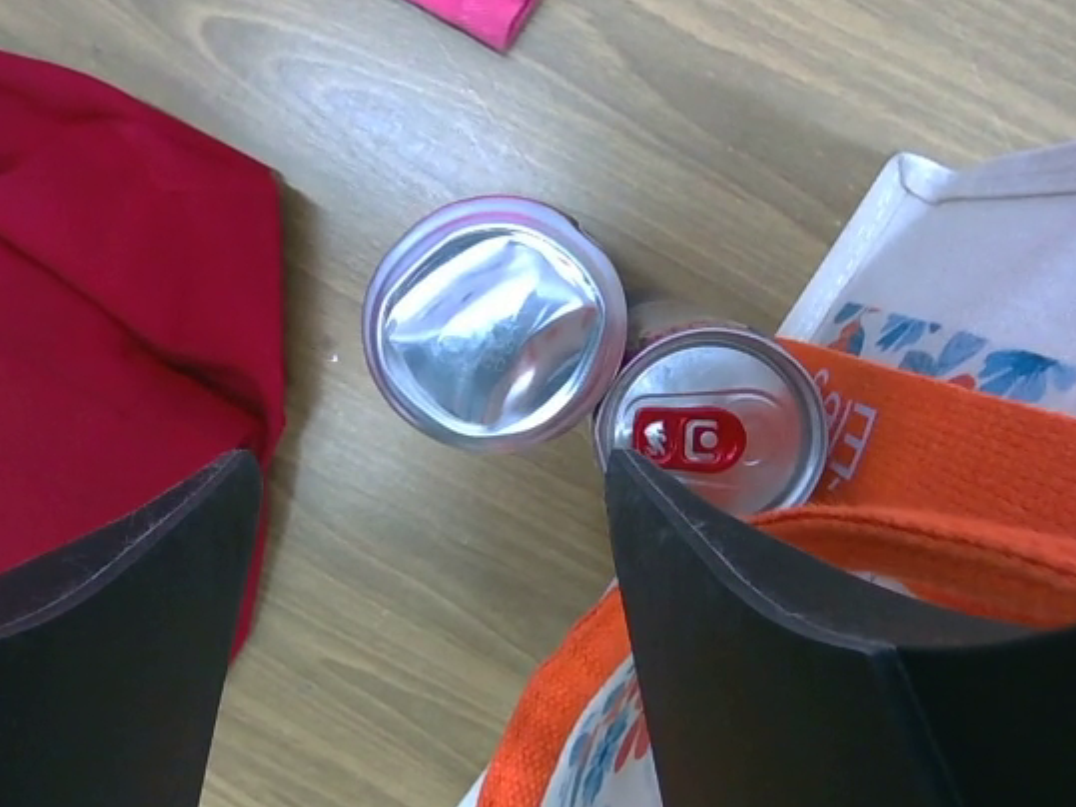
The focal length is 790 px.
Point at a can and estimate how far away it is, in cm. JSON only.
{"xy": [492, 308], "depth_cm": 16.1}
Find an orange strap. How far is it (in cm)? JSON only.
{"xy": [955, 490], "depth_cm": 14.3}
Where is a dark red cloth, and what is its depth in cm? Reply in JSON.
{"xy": [48, 260], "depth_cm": 30.1}
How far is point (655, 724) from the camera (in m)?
0.112
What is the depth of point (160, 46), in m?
0.310
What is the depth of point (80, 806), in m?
0.079
